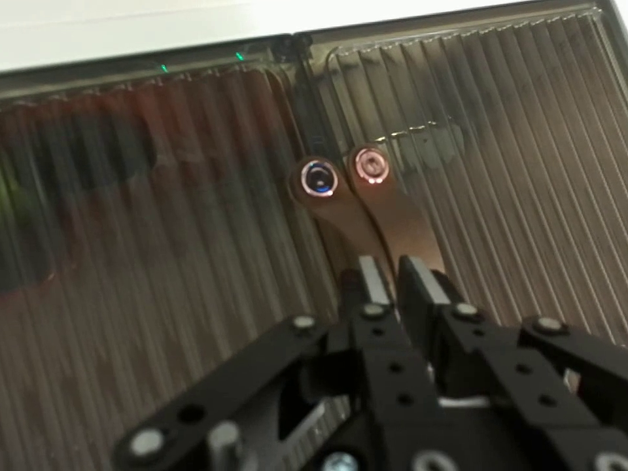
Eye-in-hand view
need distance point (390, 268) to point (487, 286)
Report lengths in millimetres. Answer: Estimated: 66 millimetres.
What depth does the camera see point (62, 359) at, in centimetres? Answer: Approximately 16.0 centimetres.
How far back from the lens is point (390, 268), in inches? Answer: About 7.0 inches.
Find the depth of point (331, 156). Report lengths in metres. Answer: Point (331, 156) sits about 0.205 metres away.
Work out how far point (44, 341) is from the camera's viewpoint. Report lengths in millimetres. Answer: Looks like 160 millimetres.
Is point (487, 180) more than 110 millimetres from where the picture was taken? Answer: Yes.
